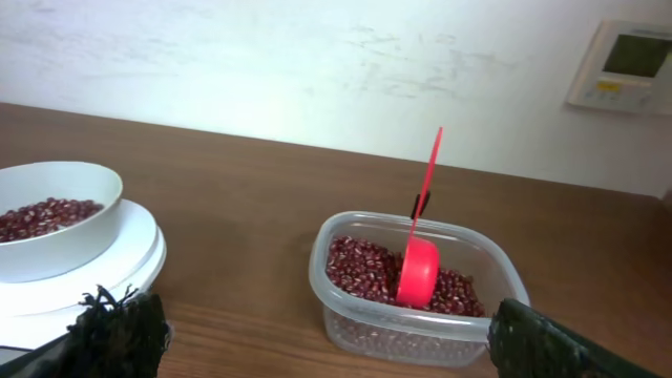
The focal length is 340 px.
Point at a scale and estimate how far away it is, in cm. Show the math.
Position in the image: (624, 77)
Edge pixels: (619, 110), (627, 21)
Span in pixels = √((627 - 619)² + (110 - 21)²) = 89 px
Physical span ≈ 13.2 cm
Depth = focal length · physical span / span in pixels = 340 · 13.2 / 89 = 50.4 cm
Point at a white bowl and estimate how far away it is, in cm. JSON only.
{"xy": [38, 257], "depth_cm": 23.2}
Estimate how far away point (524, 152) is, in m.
0.600
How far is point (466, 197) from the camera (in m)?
0.527
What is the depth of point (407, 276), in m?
0.264
